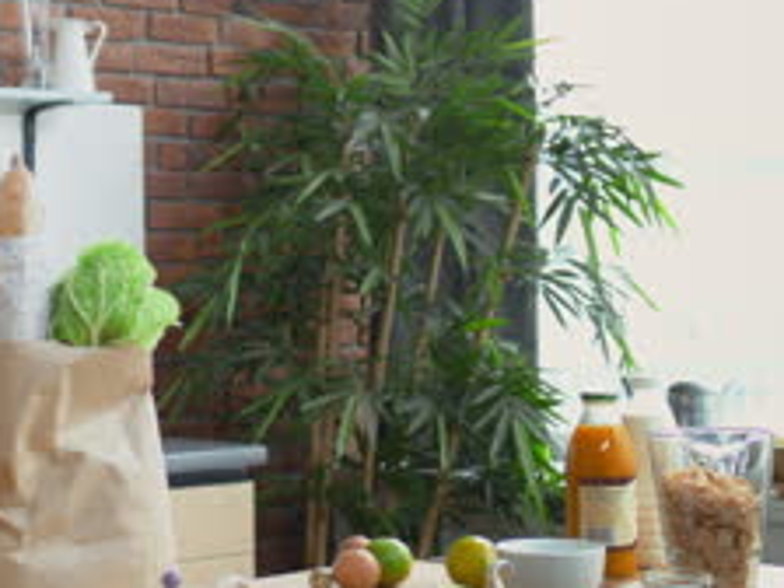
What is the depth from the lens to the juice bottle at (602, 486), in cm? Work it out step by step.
Opposite edges: (610, 393), (608, 579)
Actual size across the line of sight ≈ 20.6 cm
Apparent size = √((610 − 608)² + (579 − 393)²) = 186 px
Focal length ≈ 1800 px
Depth = focal length × actual size / apparent size = 1800 × 20.6 / 186 = 199.4 cm
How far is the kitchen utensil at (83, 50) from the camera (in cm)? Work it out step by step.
Opposite edges: (79, 18), (79, 93)
Actual size across the line of sight ≈ 17.7 cm
Apparent size = 93 − 18 = 75 px
Depth = focal length × actual size / apparent size = 1800 × 17.7 / 75 = 424.8 cm
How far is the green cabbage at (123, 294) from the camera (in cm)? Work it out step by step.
Opposite edges: (50, 302), (180, 303)
Actual size across the line of sight ≈ 11.3 cm
Apparent size = √((180 − 50)² + (303 − 302)²) = 130 px
Depth = focal length × actual size / apparent size = 1800 × 11.3 / 130 = 156.5 cm
